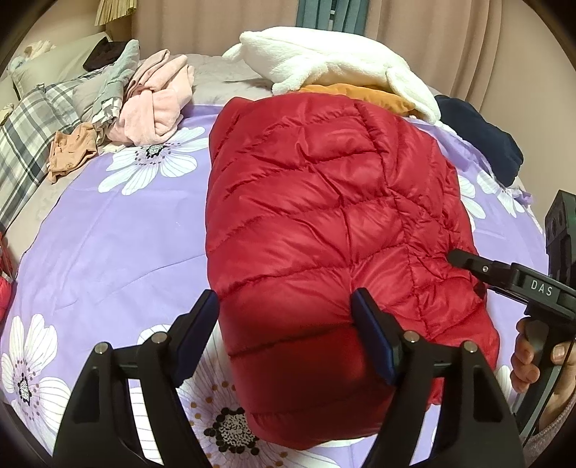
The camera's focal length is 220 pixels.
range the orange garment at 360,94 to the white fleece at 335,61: 3.6 inches
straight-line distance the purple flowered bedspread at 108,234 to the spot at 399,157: 13.7 inches
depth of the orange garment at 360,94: 15.3 inches
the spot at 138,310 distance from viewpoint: 7.1 inches
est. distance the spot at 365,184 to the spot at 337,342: 3.6 inches
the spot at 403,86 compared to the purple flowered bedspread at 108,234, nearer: the purple flowered bedspread at 108,234
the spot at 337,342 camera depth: 3.7 inches
